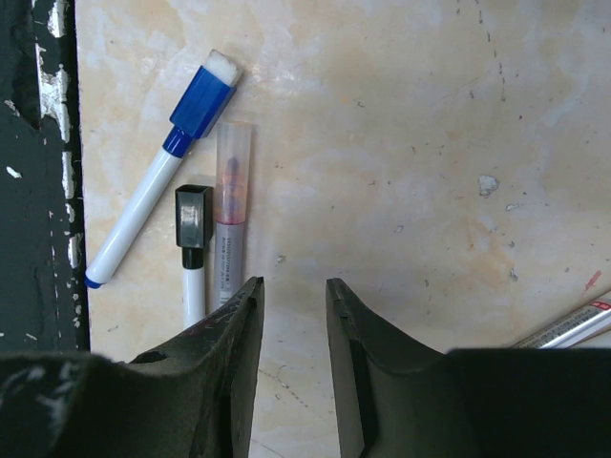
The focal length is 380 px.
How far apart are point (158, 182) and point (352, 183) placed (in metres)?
0.076

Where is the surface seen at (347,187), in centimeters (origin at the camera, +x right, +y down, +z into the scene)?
(1.7, -1.8, 15.2)

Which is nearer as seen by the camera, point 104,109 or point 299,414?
point 104,109

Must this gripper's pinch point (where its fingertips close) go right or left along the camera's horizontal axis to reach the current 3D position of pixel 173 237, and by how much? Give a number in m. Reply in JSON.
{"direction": "left", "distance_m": 0.053}

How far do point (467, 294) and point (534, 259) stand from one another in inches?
1.24

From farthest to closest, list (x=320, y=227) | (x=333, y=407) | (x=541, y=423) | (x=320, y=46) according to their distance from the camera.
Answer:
(x=333, y=407)
(x=320, y=227)
(x=320, y=46)
(x=541, y=423)

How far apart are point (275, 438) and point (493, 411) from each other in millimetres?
189

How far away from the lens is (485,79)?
0.138 meters

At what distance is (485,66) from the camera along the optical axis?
0.137 metres

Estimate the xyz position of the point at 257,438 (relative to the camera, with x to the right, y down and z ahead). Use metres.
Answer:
(-0.025, 0.108, 0.194)

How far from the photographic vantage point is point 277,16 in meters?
0.133

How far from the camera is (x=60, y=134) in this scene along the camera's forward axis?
5.77 inches

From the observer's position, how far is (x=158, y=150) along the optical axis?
149mm

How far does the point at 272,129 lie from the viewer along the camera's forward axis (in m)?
0.145

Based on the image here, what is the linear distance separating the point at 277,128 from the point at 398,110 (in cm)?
4.7

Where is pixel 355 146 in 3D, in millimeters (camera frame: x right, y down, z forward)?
(20, -34, 147)

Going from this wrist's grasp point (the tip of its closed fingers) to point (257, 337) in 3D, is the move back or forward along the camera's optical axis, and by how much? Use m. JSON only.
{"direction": "back", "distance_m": 0.024}

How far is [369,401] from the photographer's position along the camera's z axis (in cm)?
6.3

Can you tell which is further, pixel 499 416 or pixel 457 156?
pixel 457 156

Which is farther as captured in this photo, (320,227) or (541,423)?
(320,227)

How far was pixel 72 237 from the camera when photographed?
6.30 inches

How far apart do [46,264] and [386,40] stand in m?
0.169

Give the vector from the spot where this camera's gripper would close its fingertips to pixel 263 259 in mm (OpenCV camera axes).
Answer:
(-15, -8, 13)

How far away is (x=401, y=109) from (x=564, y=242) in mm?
91

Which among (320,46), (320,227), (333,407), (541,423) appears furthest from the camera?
(333,407)

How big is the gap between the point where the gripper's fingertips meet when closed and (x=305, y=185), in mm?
39

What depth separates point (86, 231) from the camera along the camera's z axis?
0.160 m
